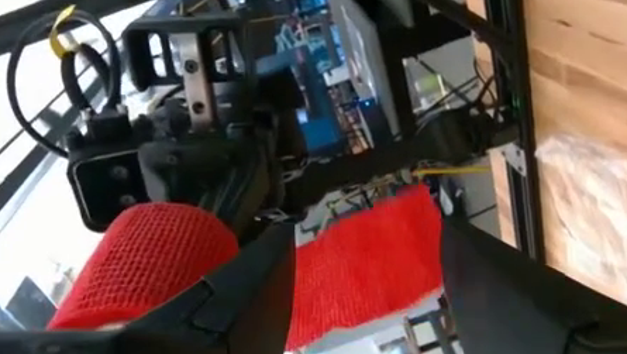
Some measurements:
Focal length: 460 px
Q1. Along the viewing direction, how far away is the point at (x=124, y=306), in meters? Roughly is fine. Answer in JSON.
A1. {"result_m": 0.12}

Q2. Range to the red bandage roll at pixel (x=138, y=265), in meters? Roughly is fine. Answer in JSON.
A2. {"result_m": 0.14}

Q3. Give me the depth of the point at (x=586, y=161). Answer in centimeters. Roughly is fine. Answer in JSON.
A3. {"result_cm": 55}

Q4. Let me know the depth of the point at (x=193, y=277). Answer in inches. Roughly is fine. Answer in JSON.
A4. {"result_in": 6}

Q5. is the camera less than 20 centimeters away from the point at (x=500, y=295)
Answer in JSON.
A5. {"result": true}

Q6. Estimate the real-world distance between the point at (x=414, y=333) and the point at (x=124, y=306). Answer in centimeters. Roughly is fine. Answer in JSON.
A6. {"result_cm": 505}

